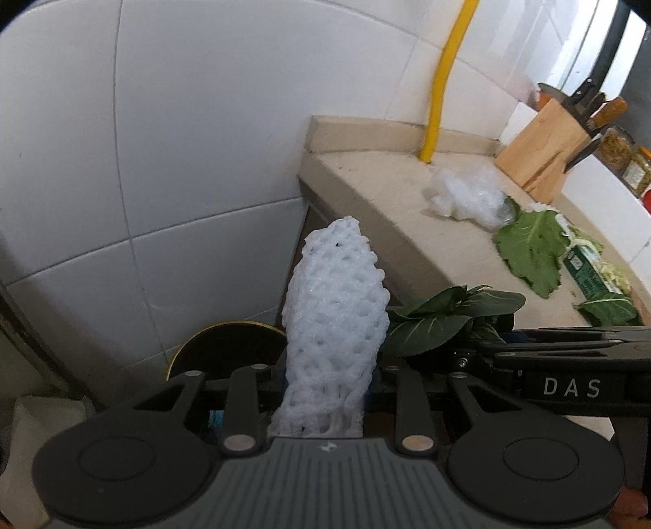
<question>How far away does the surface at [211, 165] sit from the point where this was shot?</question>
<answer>0.271 meters</answer>
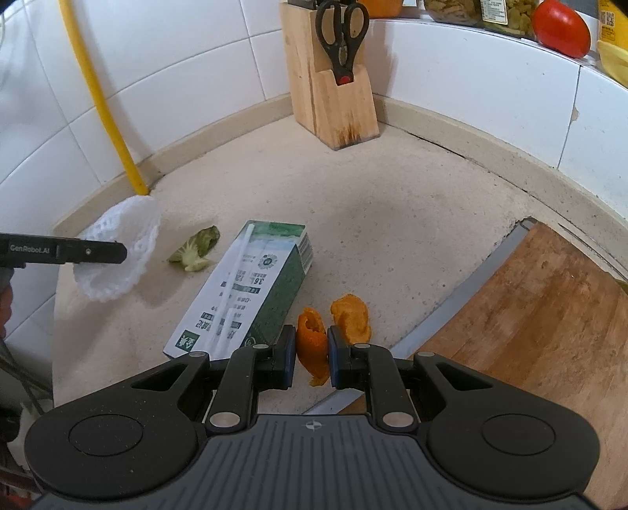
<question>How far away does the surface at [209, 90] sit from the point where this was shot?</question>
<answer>0.405 meters</answer>
